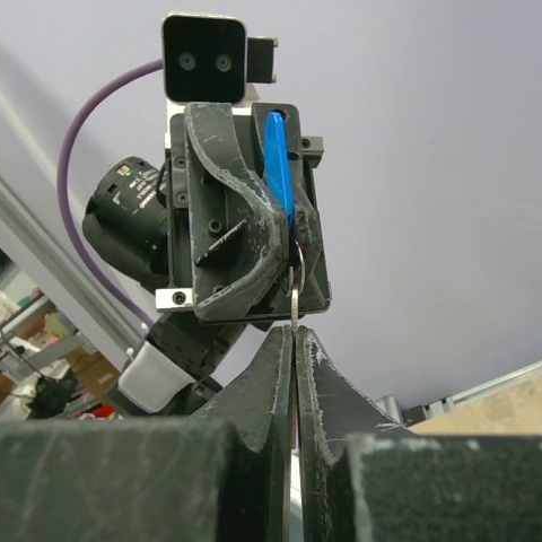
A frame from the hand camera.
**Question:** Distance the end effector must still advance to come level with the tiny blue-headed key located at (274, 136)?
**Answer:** ~63 mm

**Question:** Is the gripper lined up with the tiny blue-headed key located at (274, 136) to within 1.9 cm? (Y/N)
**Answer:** N

